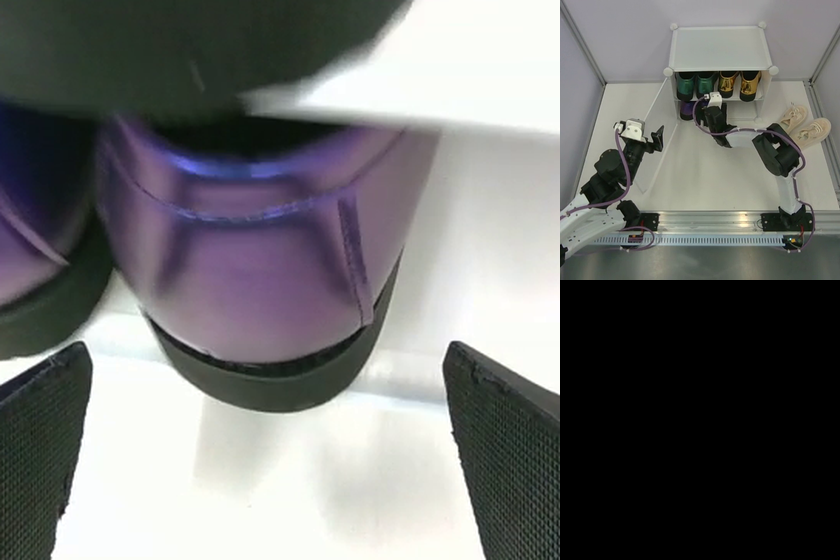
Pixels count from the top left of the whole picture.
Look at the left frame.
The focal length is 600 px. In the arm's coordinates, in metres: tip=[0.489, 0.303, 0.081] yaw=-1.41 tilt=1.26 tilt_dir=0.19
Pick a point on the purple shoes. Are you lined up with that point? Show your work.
Purple shoes: at (247, 251)
Going straight down, the gripper lands at: (265, 358)
Offset right in the image ≈ -0.001 m
Offset up in the image ≈ 0.013 m
Image right, in the arm's axes = (cos(yaw), sin(yaw)) = (cos(-1.41), sin(-1.41)) = (0.160, -0.987)
Image up, in the arm's axes = (-sin(yaw), cos(yaw)) = (0.987, 0.160)
Move = offset right × image right + offset up × image up = -0.001 × (0.160, -0.987) + 0.013 × (0.987, 0.160) = (0.013, 0.003) m
Goal = tip + move = (0.489, 0.303) + (0.013, 0.003) = (0.502, 0.306) m
Length of the move = √(0.013² + 0.003²) = 0.013 m
Lined up (within 0.02 m)? 0.013 < 0.02, so yes
